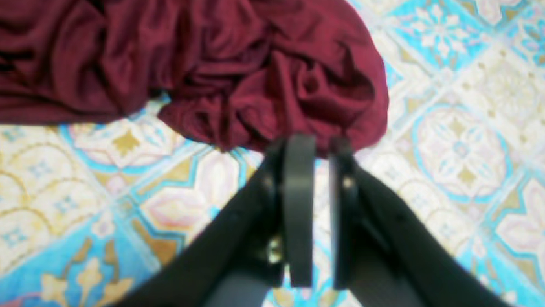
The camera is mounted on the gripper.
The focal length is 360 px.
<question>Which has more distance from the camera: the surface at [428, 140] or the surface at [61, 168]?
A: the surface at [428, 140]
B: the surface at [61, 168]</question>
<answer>A</answer>
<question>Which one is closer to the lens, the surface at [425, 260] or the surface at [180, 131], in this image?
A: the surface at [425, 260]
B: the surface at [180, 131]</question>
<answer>A</answer>
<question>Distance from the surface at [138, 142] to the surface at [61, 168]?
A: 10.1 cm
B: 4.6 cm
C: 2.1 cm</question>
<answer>B</answer>
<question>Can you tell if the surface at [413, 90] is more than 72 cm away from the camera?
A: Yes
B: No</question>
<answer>B</answer>
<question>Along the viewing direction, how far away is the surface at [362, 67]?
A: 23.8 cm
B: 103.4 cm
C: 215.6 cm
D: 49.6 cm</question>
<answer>A</answer>
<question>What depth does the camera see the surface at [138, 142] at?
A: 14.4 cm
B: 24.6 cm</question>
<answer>B</answer>
